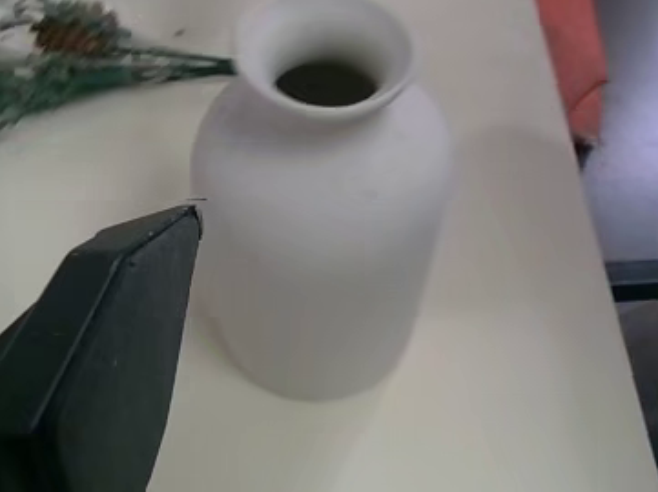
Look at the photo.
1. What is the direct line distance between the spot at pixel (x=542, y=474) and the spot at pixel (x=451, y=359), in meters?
About 0.051 meters
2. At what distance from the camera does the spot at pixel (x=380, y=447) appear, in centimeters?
About 25.9 centimeters
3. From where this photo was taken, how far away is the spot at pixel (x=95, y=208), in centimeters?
About 31.1 centimeters
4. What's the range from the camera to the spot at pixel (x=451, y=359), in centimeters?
About 27.6 centimeters
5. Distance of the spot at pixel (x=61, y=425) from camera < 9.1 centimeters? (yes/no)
Yes
